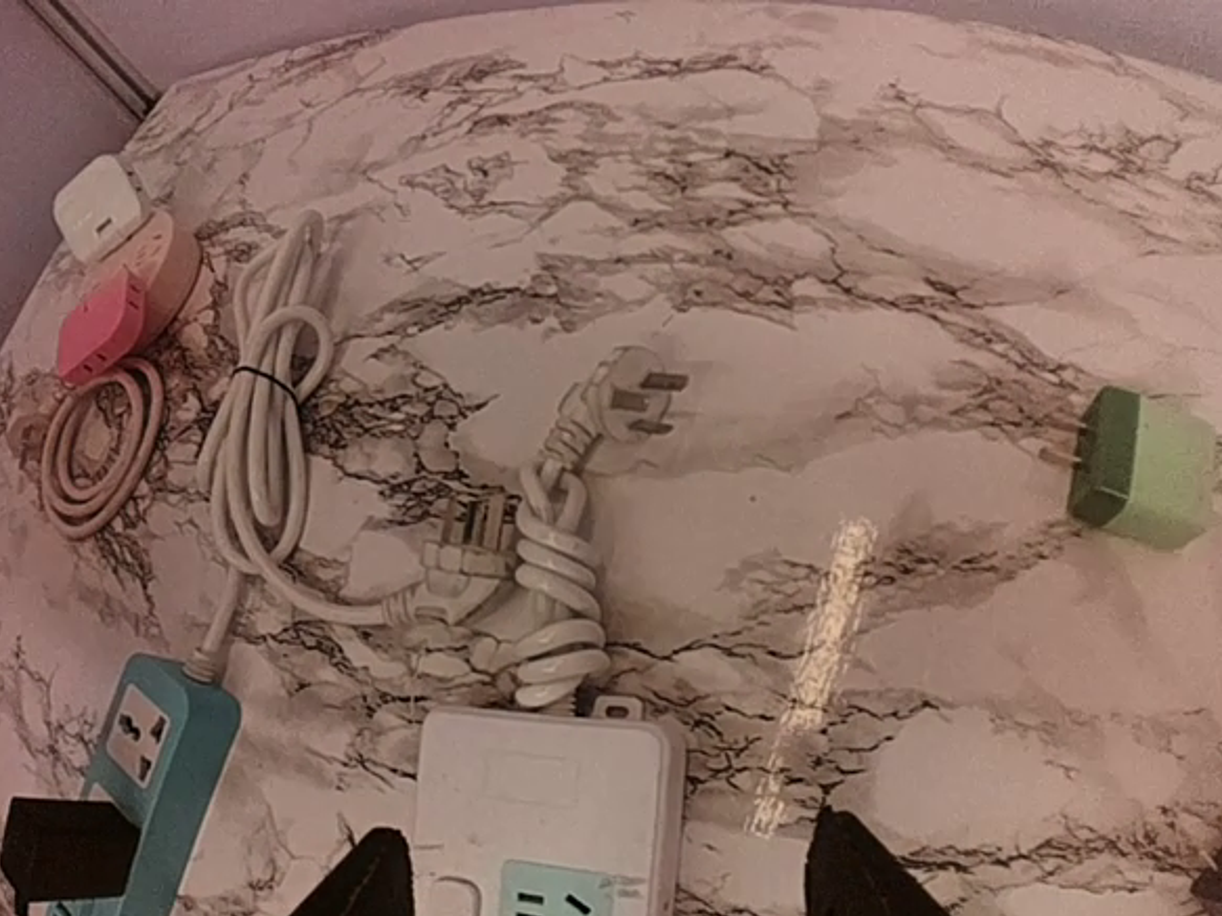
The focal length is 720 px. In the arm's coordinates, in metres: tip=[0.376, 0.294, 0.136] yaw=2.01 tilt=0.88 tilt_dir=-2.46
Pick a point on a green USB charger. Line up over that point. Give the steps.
Green USB charger: pixel (1145, 462)
Where the gripper would land: (716, 816)
Offset right in the picture: about 0.146 m
Offset up in the picture: about 0.088 m
Picture right, in the arm's axes = (cos(yaw), sin(yaw)) = (cos(2.01), sin(2.01)) = (-0.425, 0.905)
Picture up, in the arm's axes = (-sin(yaw), cos(yaw)) = (-0.905, -0.425)
Move = offset right * picture right + offset up * picture up = 0.146 * (-0.425, 0.905) + 0.088 * (-0.905, -0.425) = (-0.142, 0.095) m
New position = tip + move = (0.376, 0.294) + (-0.142, 0.095) = (0.234, 0.389) m
Length of the move = sqrt((-0.142)^2 + 0.095^2) = 0.171 m
Lined up already (within 0.02 m)? 0.171 >= 0.02, so no
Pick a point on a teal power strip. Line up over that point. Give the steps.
Teal power strip: pixel (172, 728)
Where the gripper would land: (716, 816)
Offset right in the picture: about -0.202 m
Offset up in the picture: about 0.023 m
Picture right, in the arm's axes = (cos(yaw), sin(yaw)) = (cos(2.01), sin(2.01)) = (-0.425, 0.905)
Picture up, in the arm's axes = (-sin(yaw), cos(yaw)) = (-0.905, -0.425)
Move = offset right * picture right + offset up * picture up = -0.202 * (-0.425, 0.905) + 0.023 * (-0.905, -0.425) = (0.065, -0.193) m
New position = tip + move = (0.376, 0.294) + (0.065, -0.193) = (0.441, 0.101) m
Length of the move = sqrt(0.065^2 + (-0.193)^2) = 0.204 m
Lined up already (within 0.02 m)? 0.204 >= 0.02, so no
